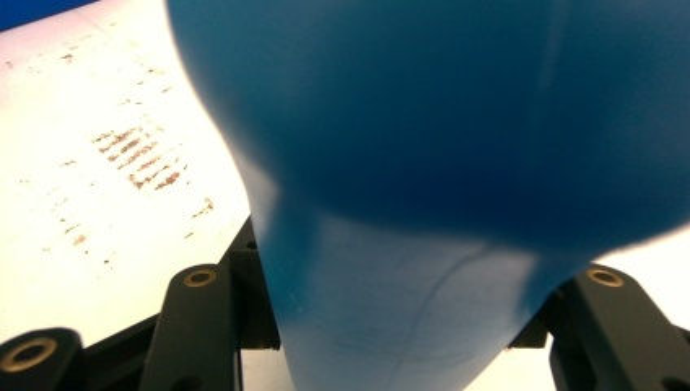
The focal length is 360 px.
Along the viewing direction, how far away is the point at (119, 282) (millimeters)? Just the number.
175

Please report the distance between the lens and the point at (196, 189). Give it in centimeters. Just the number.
21.2

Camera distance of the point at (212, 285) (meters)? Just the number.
0.072

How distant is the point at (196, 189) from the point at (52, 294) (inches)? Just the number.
3.3

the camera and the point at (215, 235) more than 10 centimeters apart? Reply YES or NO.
YES

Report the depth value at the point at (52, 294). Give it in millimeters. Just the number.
170

